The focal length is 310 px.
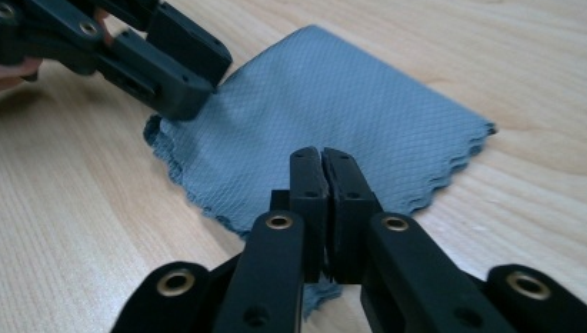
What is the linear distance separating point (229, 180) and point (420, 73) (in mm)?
126

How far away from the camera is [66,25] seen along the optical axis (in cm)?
10.5

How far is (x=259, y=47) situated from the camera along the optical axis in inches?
8.15

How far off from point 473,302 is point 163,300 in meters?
0.050

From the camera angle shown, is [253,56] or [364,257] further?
[253,56]

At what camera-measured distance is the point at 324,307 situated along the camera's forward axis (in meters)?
0.109

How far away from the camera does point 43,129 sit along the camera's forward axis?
18.0 centimetres

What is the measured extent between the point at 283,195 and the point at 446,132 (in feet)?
0.323

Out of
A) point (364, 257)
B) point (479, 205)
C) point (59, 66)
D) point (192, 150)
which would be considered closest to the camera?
point (364, 257)

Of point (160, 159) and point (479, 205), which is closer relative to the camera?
point (479, 205)

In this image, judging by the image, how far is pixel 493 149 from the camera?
0.144 m

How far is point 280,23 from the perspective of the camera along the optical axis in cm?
22.1

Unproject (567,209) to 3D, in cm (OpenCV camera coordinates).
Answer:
(11.1, 1.7, 12.5)

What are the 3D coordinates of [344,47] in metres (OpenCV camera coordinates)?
(0.031, -0.071, 0.184)

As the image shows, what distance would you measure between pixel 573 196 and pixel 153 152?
19.3 cm

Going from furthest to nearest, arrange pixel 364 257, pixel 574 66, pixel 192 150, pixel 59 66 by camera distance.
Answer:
pixel 59 66 > pixel 574 66 > pixel 192 150 > pixel 364 257

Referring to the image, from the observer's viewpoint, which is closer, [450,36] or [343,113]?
[343,113]

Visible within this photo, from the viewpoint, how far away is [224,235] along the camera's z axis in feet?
0.409

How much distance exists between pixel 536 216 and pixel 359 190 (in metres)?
0.095

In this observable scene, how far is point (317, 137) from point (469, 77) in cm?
9.7

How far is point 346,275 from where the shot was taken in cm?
7.7

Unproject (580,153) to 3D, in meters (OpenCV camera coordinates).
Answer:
(0.130, -0.006, 0.139)

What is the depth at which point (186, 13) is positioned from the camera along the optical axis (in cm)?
24.2
